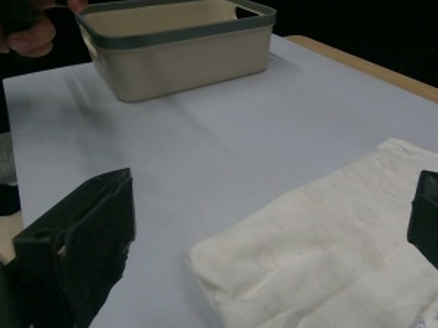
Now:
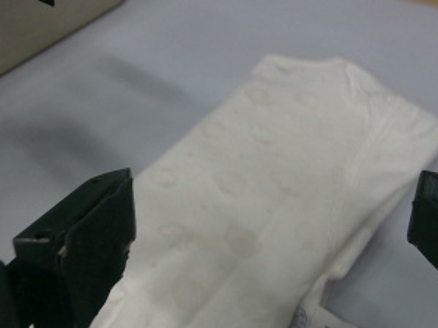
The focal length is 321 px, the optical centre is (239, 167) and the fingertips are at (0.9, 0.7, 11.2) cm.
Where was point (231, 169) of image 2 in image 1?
[366, 205]
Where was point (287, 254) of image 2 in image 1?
[408, 276]
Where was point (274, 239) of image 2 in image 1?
[396, 263]
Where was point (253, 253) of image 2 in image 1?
[379, 269]
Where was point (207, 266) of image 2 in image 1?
[344, 267]
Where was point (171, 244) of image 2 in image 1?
[316, 242]
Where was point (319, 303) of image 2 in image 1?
[436, 318]
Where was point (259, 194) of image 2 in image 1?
[387, 229]
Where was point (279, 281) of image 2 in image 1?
[402, 293]
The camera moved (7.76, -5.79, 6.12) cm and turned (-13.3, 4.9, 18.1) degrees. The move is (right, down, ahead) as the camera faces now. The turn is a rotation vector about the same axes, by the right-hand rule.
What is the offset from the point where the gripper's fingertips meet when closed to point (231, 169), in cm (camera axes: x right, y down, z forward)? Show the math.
In image 1: (366, 205)
Lens distortion: small
With the camera's turn undone = (366, 205) rotated by (13.3, -4.9, -18.1) degrees = (331, 95)
Disparity in x = 331 - 231 = 100 px
Pixels from centre = 331 - 239 = 92 px
Depth = (focal length * move right - pixels from centre * move ahead) / disparity = (321 * 7.76 - 92 * 6.12) / 100 = (2490.96 - 563.04) / 100 = 1927.92 / 100 = 19.3 cm
Right of the camera = (x - centre x) * depth / focal length = (231 - 239) * 19.3 / 321 = -0.5 cm
Down from the camera = (y - centre y) * depth / focal length = (169 - 167) * 19.3 / 321 = 0.1 cm
From the fingertips = (right, down, depth) - fingertips = (-0.5, 0.1, 19.3) - (0.9, 0.7, 11.2) = (-1.4, -0.6, 8.1) cm
Is that point where the fingertips would close? no
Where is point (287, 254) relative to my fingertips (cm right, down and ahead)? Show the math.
In image 1: (408, 276)
Lens distortion: small
With the camera's turn undone = (408, 276) rotated by (13.3, -4.9, -18.1) degrees = (382, 147)
Disparity in y = 147 - 254 = -107 px
Pixels from centre = 147 - 167 = -20 px
Depth = (focal length * move down - pixels from centre * move ahead) / disparity = (321 * (-5.79) - (-20) * 6.12) / (-107) = (-1858.59 - (-122.4)) / (-107) = -1736.19 / (-107) = 16.2 cm
Right of the camera = (x - centre x) * depth / focal length = (287 - 239) * 16.2 / 321 = 2.4 cm
Down from the camera = (y - centre y) * depth / focal length = (254 - 167) * 16.2 / 321 = 4.4 cm
From the fingertips = (right, down, depth) - fingertips = (2.4, 4.4, 16.2) - (0.9, 0.7, 11.2) = (1.5, 3.7, 5.0) cm
Is that point where the fingertips would close? no
